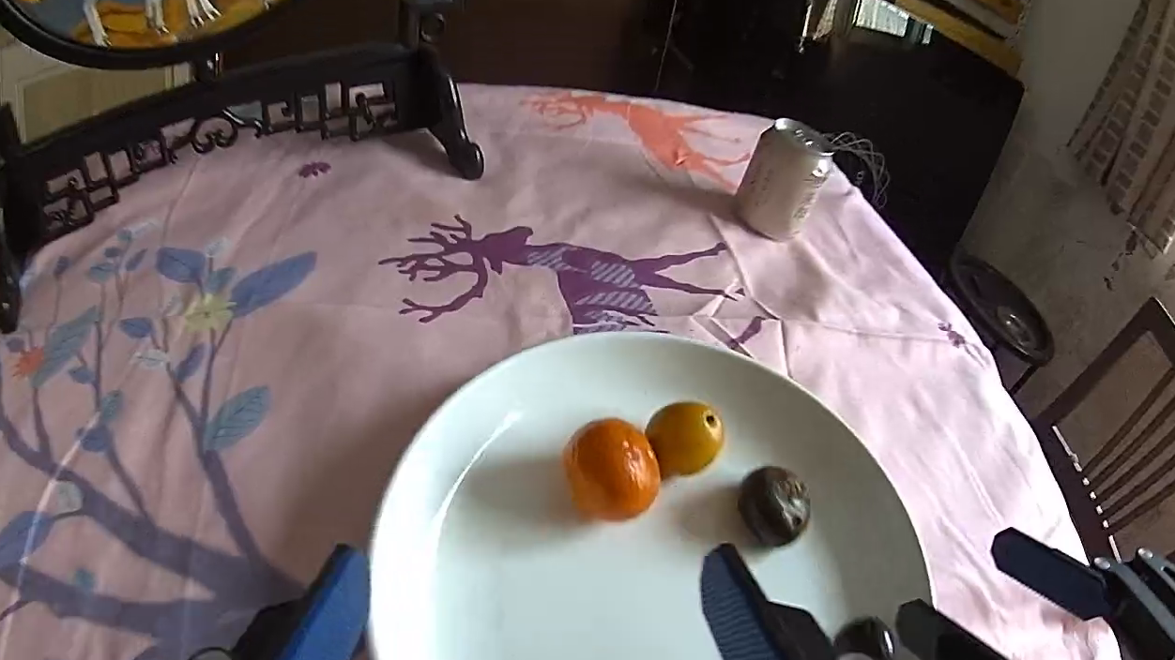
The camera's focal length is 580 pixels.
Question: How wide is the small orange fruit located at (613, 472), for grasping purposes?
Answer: about 3.7 cm

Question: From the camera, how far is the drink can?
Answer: about 38.4 cm

